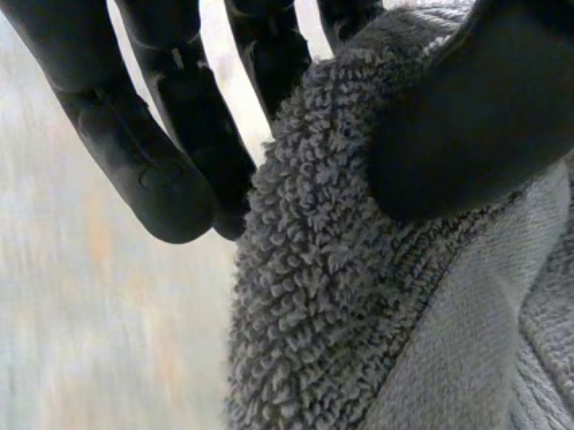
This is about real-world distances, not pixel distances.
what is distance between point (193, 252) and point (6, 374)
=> ~20.9 centimetres
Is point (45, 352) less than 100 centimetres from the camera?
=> yep
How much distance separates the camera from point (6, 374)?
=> ~51.3 centimetres
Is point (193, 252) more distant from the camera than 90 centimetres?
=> nope
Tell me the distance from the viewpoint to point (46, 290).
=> ~54.2 centimetres
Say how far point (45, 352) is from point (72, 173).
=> ~18.6 centimetres
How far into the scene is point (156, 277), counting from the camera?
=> ~55.5 centimetres
